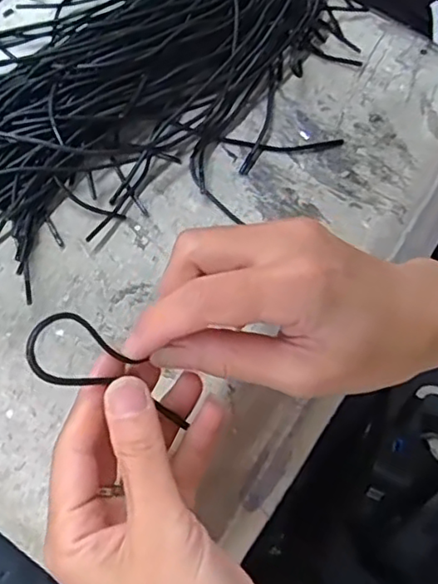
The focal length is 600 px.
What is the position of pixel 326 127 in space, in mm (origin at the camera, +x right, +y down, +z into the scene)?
(65, -105, 383)

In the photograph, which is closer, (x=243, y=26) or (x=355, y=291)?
(x=355, y=291)

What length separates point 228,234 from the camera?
24.1 centimetres

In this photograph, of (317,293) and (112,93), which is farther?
(112,93)

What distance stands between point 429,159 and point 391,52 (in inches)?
3.24

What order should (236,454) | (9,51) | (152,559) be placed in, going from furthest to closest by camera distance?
1. (9,51)
2. (236,454)
3. (152,559)

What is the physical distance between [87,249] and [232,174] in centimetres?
9.9

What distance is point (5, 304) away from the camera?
0.306 m

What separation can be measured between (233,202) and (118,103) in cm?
8.8

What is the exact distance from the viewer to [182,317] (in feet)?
0.736

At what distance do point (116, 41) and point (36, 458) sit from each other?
0.757 ft

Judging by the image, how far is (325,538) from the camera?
393 millimetres

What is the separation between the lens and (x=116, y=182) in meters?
0.343

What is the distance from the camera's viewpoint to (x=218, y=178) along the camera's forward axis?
35.7 centimetres

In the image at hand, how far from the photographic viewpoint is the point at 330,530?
0.390 m

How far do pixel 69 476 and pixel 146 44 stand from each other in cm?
24.1

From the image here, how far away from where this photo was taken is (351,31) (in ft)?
1.354

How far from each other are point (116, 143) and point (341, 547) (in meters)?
0.267

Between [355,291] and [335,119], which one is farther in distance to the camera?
[335,119]

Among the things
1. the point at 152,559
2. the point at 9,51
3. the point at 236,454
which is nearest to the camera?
the point at 152,559

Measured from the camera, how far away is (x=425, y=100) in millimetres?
402

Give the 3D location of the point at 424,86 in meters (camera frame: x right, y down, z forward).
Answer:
(0.130, -0.135, 0.404)

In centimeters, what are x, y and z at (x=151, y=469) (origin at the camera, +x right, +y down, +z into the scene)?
(-2.6, 6.4, 22.9)
